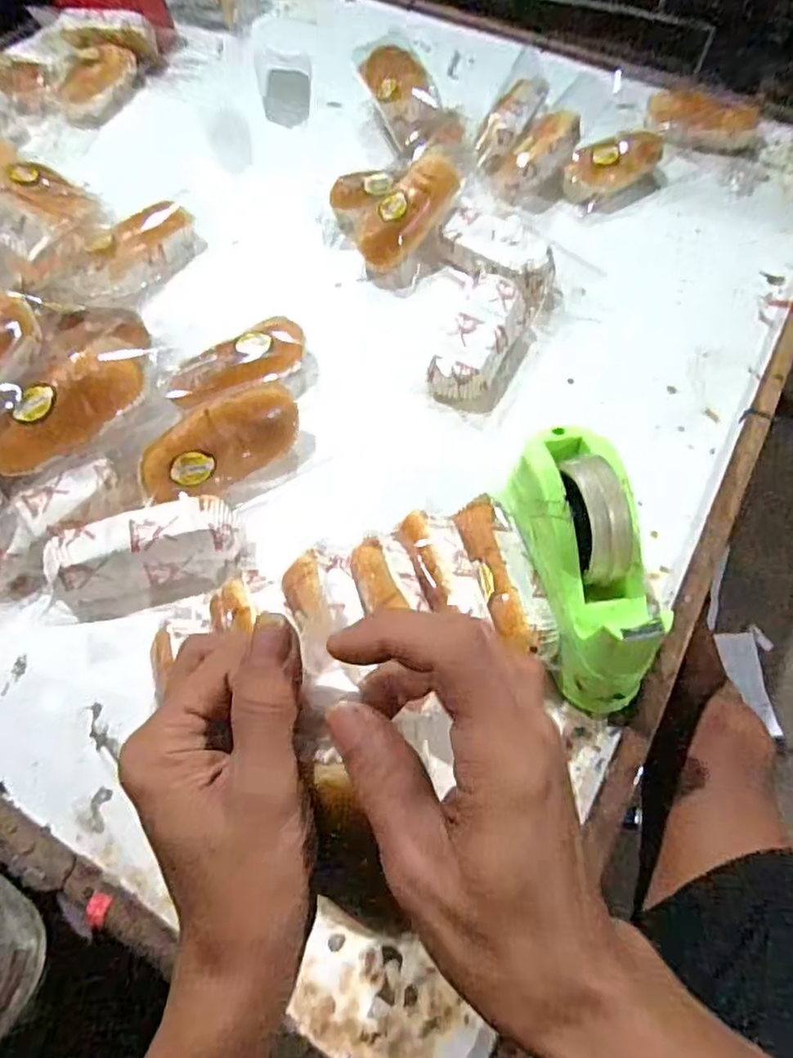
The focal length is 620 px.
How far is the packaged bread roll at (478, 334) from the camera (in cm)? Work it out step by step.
Edges: (512, 281), (445, 404)
Real span ≈ 14.5 cm
Apparent span = √((512 - 445)² + (404 - 281)²) = 140 px
Depth = focal length · real span / apparent span = 620 · 14.5 / 140 = 64.2 cm
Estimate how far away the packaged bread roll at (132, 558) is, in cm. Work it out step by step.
Edges: (47, 586), (243, 530)
Real span ≈ 16.5 cm
Apparent span = √((243 - 47)² + (586 - 530)²) = 204 px
Depth = focal length · real span / apparent span = 620 · 16.5 / 204 = 50.1 cm
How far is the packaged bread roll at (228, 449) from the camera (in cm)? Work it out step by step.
Edges: (142, 485), (295, 401)
Real span ≈ 15.5 cm
Apparent span = √((295 - 142)² + (485 - 401)²) = 175 px
Depth = focal length · real span / apparent span = 620 · 15.5 / 175 = 54.9 cm
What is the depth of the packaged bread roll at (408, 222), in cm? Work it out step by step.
Edges: (454, 163), (365, 265)
Real span ≈ 15.1 cm
Apparent span = √((454 - 365)² + (265 - 163)²) = 135 px
Depth = focal length · real span / apparent span = 620 · 15.1 / 135 = 69.3 cm
